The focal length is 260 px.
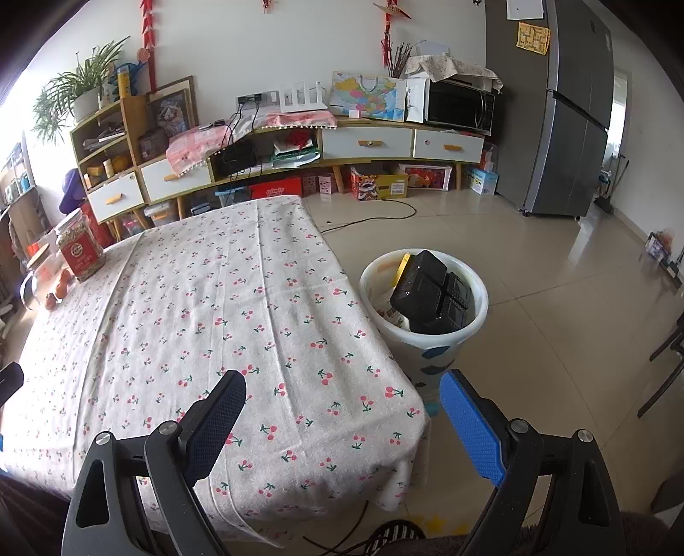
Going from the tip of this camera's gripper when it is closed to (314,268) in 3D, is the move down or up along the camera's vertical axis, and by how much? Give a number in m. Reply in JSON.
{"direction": "up", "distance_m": 0.083}

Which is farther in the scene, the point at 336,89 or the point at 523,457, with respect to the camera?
the point at 336,89

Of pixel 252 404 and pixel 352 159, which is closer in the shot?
pixel 252 404

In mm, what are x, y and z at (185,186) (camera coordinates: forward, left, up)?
(1036, 775, 561)

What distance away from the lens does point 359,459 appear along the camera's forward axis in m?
0.190

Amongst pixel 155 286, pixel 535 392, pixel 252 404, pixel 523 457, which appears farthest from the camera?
pixel 535 392

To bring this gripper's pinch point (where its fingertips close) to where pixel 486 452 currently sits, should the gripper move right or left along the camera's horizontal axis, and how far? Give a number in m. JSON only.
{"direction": "right", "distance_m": 0.044}

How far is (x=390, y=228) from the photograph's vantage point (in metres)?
1.078

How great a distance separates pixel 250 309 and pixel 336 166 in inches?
45.09

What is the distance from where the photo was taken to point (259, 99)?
1017 mm

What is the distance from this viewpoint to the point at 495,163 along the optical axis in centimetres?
132.7

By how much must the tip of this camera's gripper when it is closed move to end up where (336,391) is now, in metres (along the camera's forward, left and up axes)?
(0.109, 0.008, -0.049)

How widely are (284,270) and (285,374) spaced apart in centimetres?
16.8

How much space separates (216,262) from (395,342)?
0.994 feet

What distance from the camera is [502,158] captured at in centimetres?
126.3

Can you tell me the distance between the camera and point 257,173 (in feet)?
3.641

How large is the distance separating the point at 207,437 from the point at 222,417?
0.042ft

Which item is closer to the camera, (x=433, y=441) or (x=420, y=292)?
(x=420, y=292)

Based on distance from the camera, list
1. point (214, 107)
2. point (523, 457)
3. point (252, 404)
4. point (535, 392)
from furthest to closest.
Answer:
point (214, 107)
point (535, 392)
point (252, 404)
point (523, 457)

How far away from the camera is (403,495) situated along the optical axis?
0.231 meters

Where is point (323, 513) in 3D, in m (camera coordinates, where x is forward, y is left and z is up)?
(0.200, 0.020, -0.211)

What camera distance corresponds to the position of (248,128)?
95.4cm

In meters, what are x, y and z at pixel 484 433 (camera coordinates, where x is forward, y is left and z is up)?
(0.067, -0.045, -0.042)

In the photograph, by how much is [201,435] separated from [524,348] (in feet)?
2.658

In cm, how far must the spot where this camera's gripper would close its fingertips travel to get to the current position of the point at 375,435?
11.4

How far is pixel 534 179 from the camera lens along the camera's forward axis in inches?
42.87

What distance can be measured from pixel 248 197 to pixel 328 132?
48.1cm
